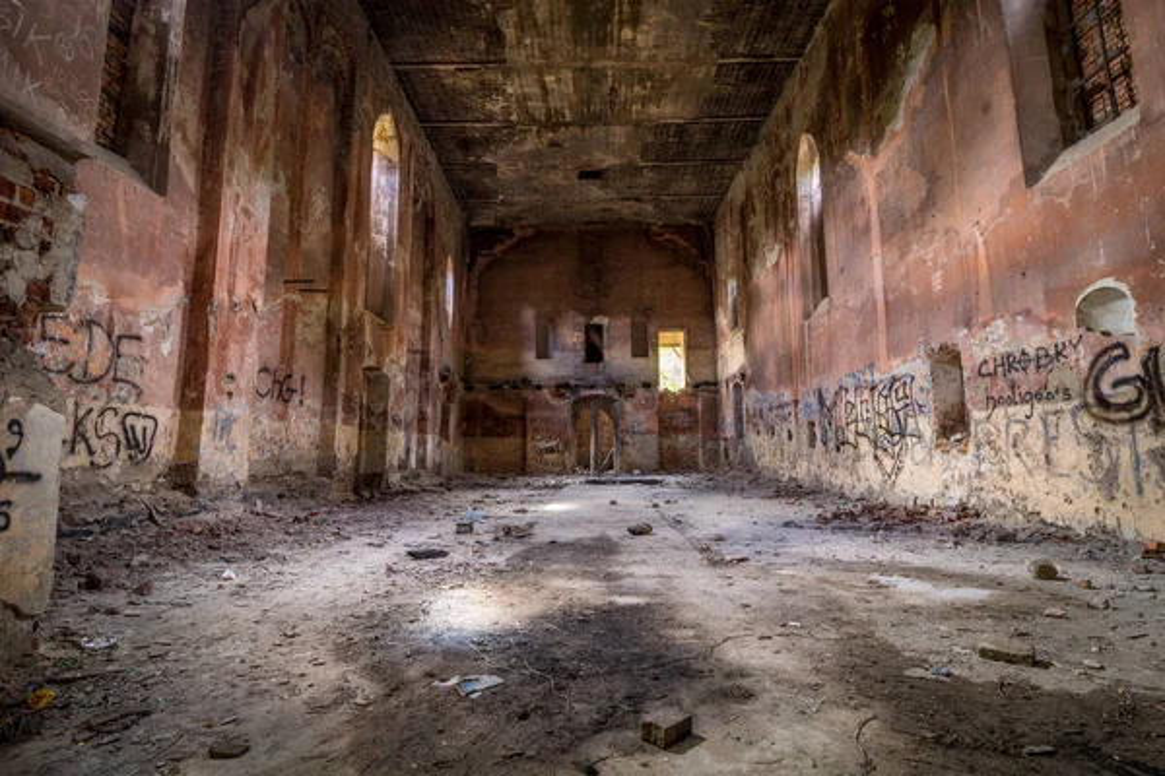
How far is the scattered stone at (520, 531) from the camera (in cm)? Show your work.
Edges: (500, 532), (534, 528)
Physical size ≈ 33.5 cm
Size in the image = √((534 − 500)² + (532 − 528)²) = 34 px
Focal length ≈ 580 px
Distance = focal length × physical size / size in the image = 580 × 33.5 / 34 = 571.5 cm
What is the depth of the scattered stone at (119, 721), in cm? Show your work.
Edges: (85, 729), (152, 710)
Physical size ≈ 21.1 cm
Size in the image = √((152 − 85)² + (729 − 710)²) = 70 px
Distance = focal length × physical size / size in the image = 580 × 21.1 / 70 = 174.8 cm
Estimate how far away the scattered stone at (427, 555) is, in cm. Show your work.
Edges: (406, 555), (448, 552)
Physical size ≈ 32.5 cm
Size in the image = √((448 − 406)² + (555 − 552)²) = 42 px
Distance = focal length × physical size / size in the image = 580 × 32.5 / 42 = 448.8 cm
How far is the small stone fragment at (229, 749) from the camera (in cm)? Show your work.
Edges: (206, 749), (251, 747)
Physical size ≈ 12.1 cm
Size in the image = √((251 − 206)² + (749 − 747)²) = 45 px
Distance = focal length × physical size / size in the image = 580 × 12.1 / 45 = 156.0 cm
